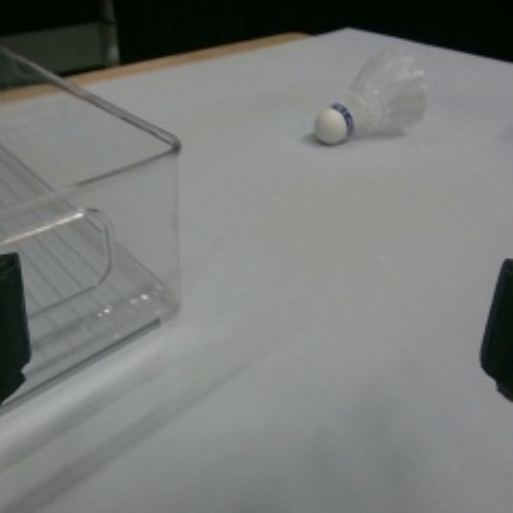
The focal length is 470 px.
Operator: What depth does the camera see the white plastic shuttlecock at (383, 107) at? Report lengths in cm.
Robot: 34.1 centimetres
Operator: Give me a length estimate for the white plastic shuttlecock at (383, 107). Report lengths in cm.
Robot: 7.3 centimetres
